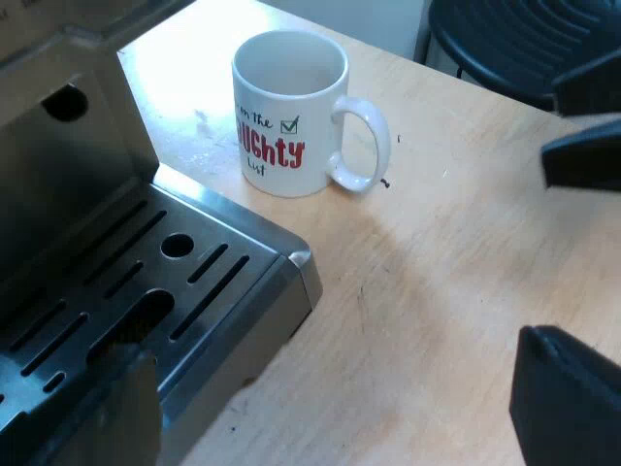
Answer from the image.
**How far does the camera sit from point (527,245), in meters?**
0.431

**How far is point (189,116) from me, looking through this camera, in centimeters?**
50.2

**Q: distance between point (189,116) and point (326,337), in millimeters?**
241

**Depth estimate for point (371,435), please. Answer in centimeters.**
33.5

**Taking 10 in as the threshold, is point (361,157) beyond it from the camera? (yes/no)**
Yes.

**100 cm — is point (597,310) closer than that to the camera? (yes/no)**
Yes.

